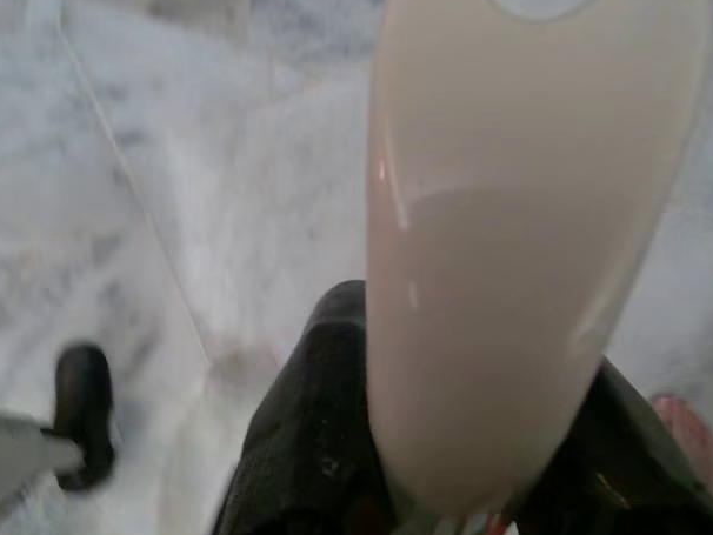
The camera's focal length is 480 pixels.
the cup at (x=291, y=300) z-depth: Not visible.
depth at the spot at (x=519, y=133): 7 cm.
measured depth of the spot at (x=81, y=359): 56 cm.
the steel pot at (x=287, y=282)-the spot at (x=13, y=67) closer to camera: No steel pot in view.
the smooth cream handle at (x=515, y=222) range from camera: 7 cm.
